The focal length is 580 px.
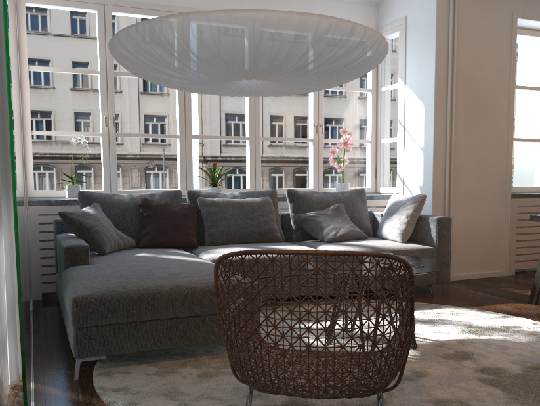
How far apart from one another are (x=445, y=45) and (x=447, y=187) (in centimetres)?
128

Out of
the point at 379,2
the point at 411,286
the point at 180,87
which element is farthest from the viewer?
the point at 379,2

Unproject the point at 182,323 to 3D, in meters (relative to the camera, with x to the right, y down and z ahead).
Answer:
(-0.44, 0.61, 2.92)

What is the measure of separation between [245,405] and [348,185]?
3773 mm

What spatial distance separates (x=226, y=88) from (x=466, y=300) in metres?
2.60

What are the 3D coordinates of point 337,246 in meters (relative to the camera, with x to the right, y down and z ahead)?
(0.54, 0.34, 4.62)

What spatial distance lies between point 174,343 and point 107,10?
11.1ft

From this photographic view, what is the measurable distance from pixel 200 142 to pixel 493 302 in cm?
5260

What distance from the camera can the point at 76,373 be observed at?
8.99 feet

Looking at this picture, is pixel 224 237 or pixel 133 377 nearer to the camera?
pixel 133 377

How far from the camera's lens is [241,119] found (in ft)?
183

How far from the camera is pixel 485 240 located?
5634 mm

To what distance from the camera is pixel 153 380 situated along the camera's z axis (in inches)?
106

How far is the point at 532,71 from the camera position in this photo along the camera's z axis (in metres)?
21.8

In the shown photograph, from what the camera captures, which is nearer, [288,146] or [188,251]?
[188,251]

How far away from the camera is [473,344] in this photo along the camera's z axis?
10.6ft

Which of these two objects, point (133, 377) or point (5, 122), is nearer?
point (5, 122)

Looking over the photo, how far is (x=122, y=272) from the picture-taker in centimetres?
323

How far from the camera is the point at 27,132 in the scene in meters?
4.93

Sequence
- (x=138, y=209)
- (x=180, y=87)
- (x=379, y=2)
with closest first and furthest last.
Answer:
(x=180, y=87)
(x=138, y=209)
(x=379, y=2)

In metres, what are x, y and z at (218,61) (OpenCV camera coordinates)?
(-0.24, -0.64, 2.71)

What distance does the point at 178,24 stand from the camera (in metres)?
2.53

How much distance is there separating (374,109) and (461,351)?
3580 mm
